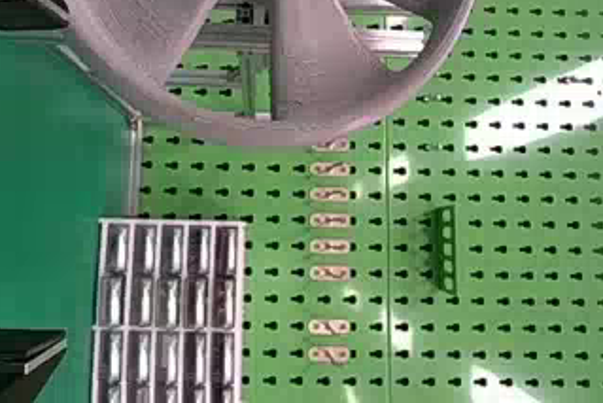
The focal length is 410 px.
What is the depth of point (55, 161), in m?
0.491
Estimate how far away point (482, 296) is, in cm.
76.7
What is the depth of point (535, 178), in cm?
80.1
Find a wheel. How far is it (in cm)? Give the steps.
Location: (140, 0)
Edges: (72, 47), (452, 47)
Apparent size = 452 − 72 = 380 px
Actual size ≈ 22.6 cm
Depth = focal length × actual size ÷ apparent size = 410 × 22.6 ÷ 380 = 24.4 cm
